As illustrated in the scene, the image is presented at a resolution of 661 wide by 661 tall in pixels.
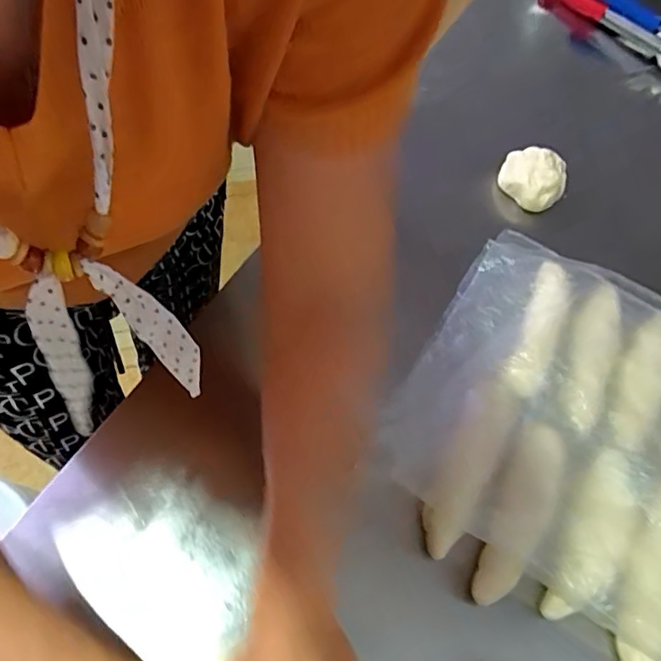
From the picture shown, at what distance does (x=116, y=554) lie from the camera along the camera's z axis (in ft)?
1.234

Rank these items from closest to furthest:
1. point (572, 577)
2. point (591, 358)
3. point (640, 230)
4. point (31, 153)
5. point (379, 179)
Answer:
point (31, 153), point (379, 179), point (572, 577), point (591, 358), point (640, 230)

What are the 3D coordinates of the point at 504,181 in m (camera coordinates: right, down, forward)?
(0.201, -0.173, 0.638)

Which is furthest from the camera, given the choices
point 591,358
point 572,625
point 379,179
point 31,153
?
point 591,358

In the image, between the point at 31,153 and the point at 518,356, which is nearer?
the point at 31,153

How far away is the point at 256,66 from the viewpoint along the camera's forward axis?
0.217 metres

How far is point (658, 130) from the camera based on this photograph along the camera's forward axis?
785mm

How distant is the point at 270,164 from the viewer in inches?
10.75

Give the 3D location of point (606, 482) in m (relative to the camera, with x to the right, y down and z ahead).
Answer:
(0.220, 0.124, 0.428)

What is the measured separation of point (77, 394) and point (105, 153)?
141 mm

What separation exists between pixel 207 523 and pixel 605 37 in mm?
889

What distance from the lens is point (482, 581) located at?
388 millimetres

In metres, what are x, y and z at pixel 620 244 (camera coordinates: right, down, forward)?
(0.437, -0.127, 0.832)

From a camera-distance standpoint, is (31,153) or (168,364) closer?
(31,153)

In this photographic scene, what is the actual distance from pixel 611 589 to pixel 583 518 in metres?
0.052

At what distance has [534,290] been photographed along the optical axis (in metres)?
0.541

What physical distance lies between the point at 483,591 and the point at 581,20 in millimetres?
846

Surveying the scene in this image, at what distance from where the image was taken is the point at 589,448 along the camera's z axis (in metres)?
0.446

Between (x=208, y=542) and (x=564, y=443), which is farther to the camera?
(x=564, y=443)

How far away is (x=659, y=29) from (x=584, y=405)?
2.176 ft

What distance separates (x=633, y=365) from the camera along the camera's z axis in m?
0.499

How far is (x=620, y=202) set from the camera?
32.21 inches

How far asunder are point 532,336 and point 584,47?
23.34 inches
